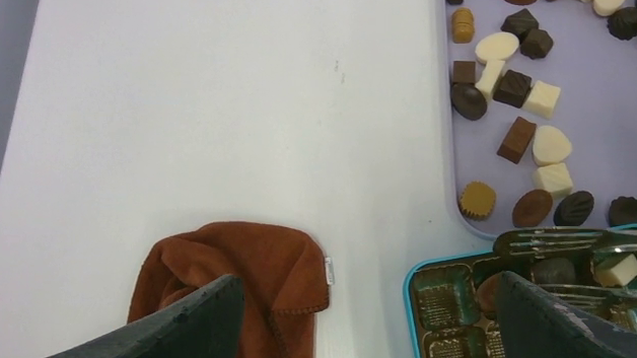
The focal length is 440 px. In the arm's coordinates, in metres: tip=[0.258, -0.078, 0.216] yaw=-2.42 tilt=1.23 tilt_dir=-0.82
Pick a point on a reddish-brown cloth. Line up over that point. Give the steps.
Reddish-brown cloth: at (270, 254)
Where the gripper would land: (389, 340)
Error right in the image ≈ -0.097 m
Error up in the image ≈ 0.070 m
Image right, in the arm's axes = (cos(yaw), sin(yaw)) = (cos(-2.42), sin(-2.42)) = (-0.751, -0.661)
Image up, in the arm's axes = (-sin(yaw), cos(yaw)) = (0.661, -0.751)
Move = error right * image right + error up * image up = -0.097 * (-0.751, -0.661) + 0.070 * (0.661, -0.751) = (0.119, 0.012) m
Target = tip + move = (0.258, -0.078) + (0.119, 0.012) = (0.377, -0.066) m
Distance to move = sqrt(0.119^2 + 0.012^2) = 0.120 m
Lined up to begin with (within 0.02 m)? 0.120 >= 0.02, so no
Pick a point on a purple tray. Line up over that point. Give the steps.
Purple tray: at (631, 117)
Where the gripper would land: (389, 340)
Error right in the image ≈ 0.216 m
Error up in the image ≈ 0.186 m
Image right, in the arm's axes = (cos(yaw), sin(yaw)) = (cos(-2.42), sin(-2.42)) = (-0.751, -0.661)
Image up, in the arm's axes = (-sin(yaw), cos(yaw)) = (0.661, -0.751)
Move = error right * image right + error up * image up = 0.216 * (-0.751, -0.661) + 0.186 * (0.661, -0.751) = (-0.039, -0.282) m
Target = tip + move = (0.258, -0.078) + (-0.039, -0.282) = (0.219, -0.360) m
Distance to move = sqrt((-0.039)^2 + (-0.282)^2) = 0.285 m
Lined up to begin with (within 0.02 m)? 0.285 >= 0.02, so no
